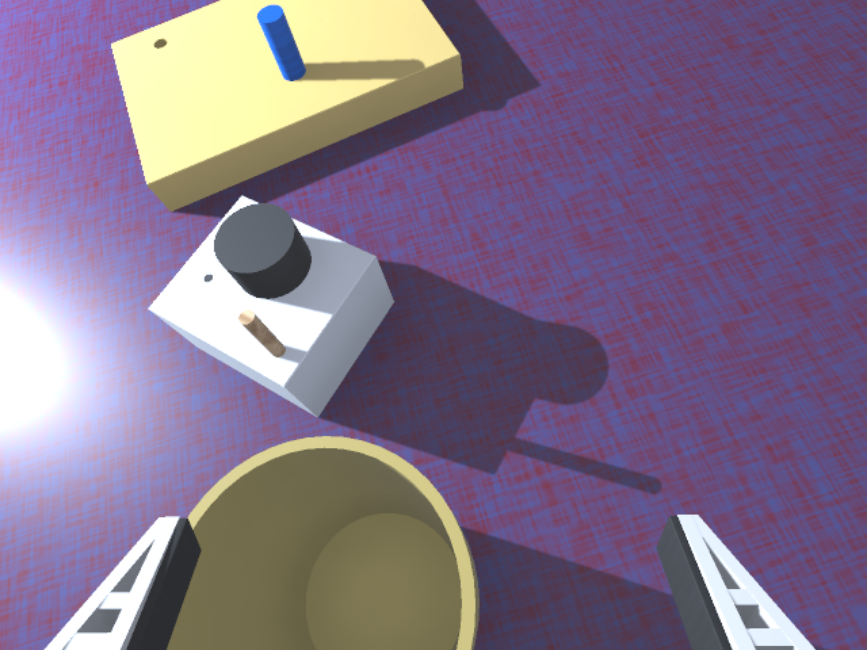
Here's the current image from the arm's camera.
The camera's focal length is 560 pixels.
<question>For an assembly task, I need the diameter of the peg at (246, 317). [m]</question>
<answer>0.006 meters</answer>
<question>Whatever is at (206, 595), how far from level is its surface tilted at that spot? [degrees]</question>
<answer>89 degrees</answer>
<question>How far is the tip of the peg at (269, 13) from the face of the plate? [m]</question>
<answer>0.036 meters</answer>
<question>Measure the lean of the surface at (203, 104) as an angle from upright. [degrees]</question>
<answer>90 degrees</answer>
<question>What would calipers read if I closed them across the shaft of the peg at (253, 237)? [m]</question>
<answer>0.033 meters</answer>
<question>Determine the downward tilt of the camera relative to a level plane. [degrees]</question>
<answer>64 degrees</answer>
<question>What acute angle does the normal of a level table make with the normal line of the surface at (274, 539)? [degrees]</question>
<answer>86 degrees</answer>
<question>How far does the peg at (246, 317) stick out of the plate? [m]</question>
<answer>0.030 meters</answer>
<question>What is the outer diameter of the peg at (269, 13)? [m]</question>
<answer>0.014 meters</answer>
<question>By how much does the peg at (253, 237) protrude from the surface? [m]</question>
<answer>0.021 meters</answer>
